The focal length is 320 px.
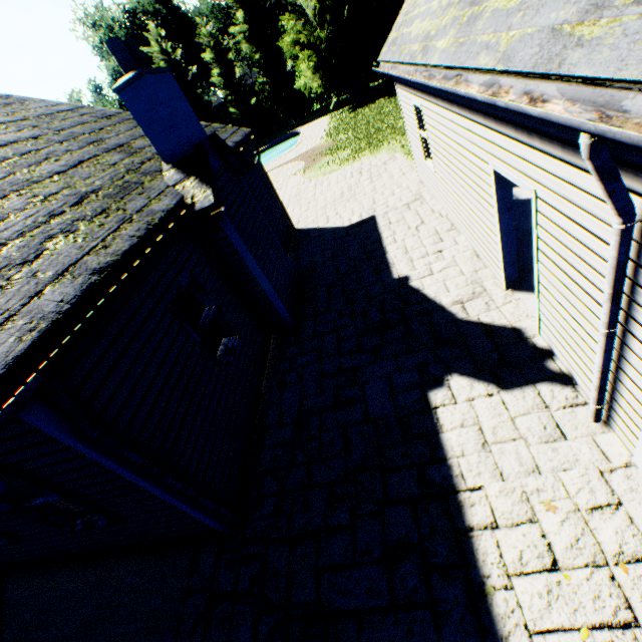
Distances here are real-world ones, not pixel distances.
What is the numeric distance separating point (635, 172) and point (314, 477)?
4565 millimetres

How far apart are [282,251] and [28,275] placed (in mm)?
5613

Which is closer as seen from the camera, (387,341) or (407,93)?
(387,341)

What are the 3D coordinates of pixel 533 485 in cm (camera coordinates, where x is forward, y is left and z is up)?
(345, -228, -176)

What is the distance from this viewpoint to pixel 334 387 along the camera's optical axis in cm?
562

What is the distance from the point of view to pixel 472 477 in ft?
12.2

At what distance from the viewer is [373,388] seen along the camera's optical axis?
525 centimetres

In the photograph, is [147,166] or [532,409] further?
[147,166]

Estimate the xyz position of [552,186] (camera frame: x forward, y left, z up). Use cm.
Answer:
(308, -222, 129)

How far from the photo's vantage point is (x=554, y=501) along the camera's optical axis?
3.28 meters

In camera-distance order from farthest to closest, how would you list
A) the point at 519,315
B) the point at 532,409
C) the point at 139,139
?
the point at 139,139, the point at 519,315, the point at 532,409

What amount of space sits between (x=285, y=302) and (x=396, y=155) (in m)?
9.82

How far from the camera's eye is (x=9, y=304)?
9.50ft

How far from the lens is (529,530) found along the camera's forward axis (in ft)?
10.5

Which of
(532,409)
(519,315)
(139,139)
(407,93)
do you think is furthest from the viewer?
(407,93)

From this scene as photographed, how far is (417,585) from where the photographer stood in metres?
3.25

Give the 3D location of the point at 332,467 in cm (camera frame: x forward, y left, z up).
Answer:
(455, -16, -208)

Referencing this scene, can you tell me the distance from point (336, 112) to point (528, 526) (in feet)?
115

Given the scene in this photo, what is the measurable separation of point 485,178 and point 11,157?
7.18m

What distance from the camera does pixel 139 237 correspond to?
166 inches

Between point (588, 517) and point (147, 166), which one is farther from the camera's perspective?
point (147, 166)

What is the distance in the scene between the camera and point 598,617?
8.63 ft

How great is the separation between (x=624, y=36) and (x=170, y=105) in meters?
5.83
